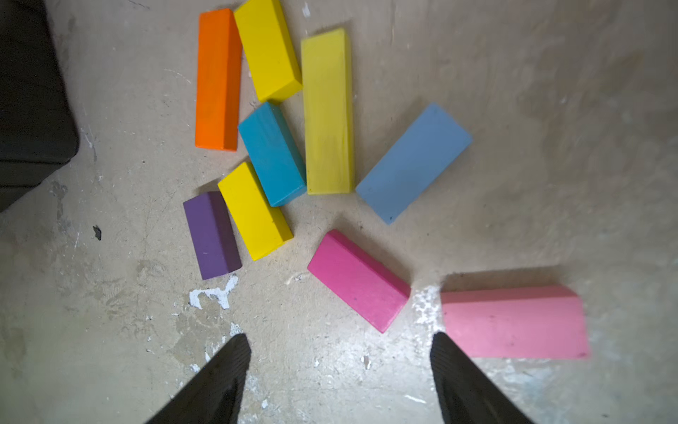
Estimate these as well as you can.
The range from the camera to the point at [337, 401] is 17 cm.
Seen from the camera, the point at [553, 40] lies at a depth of 12 cm.
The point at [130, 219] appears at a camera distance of 24 cm.
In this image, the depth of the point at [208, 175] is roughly 20 cm.
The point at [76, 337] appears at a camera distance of 29 cm.
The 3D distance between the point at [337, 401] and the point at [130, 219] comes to 25 cm.
